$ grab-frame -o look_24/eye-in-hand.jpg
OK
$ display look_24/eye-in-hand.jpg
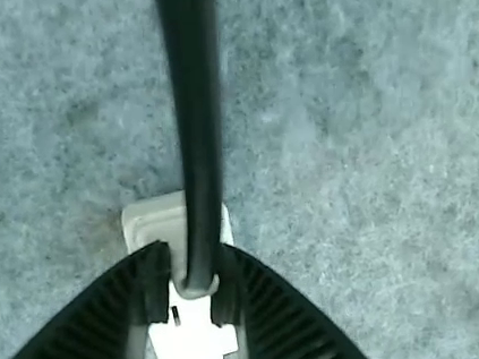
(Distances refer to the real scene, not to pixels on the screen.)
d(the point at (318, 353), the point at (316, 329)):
0.005 metres
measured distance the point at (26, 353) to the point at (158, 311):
0.030 metres
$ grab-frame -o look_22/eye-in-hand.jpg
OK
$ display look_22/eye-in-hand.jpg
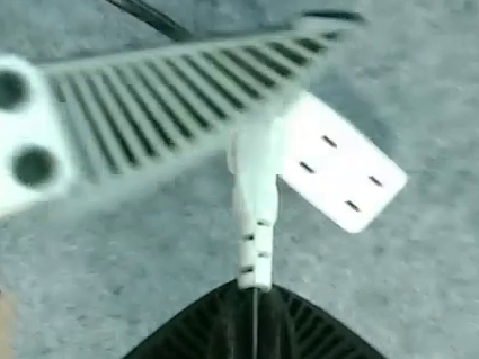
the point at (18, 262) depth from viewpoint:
0.208 metres
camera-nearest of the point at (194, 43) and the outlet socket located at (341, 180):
the point at (194, 43)
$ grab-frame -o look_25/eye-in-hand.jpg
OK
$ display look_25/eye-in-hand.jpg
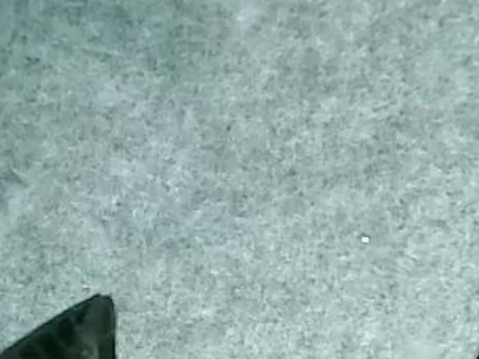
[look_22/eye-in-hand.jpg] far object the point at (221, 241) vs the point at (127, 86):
the point at (221, 241)
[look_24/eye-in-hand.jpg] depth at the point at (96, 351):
0.092 metres
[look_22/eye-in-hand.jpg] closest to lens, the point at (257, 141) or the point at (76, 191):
the point at (76, 191)
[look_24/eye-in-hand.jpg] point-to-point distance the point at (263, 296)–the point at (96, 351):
0.034 metres
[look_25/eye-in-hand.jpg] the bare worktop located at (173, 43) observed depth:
0.184 metres
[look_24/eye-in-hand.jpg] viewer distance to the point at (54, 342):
0.092 metres
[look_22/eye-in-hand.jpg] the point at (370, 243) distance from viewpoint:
0.194 metres
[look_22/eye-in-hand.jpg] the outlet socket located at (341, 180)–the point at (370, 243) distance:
0.039 metres
